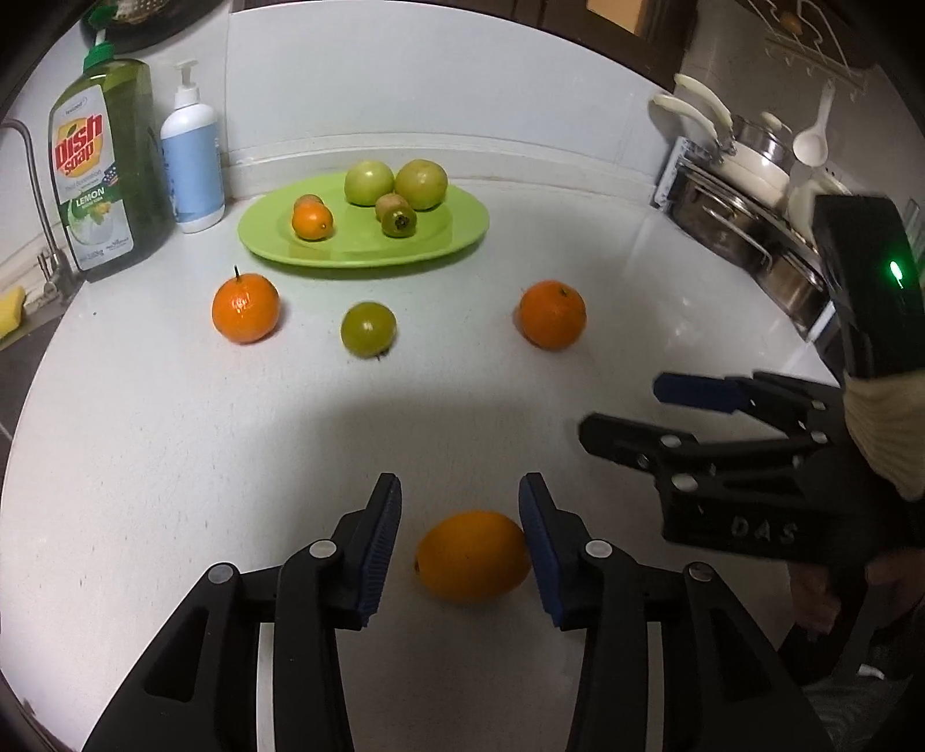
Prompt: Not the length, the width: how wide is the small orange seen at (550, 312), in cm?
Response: 4.0cm

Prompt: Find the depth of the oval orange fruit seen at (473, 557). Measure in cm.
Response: 9.2cm

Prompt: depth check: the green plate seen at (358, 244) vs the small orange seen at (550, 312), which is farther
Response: the green plate

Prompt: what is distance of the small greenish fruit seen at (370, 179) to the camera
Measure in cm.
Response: 28.2cm

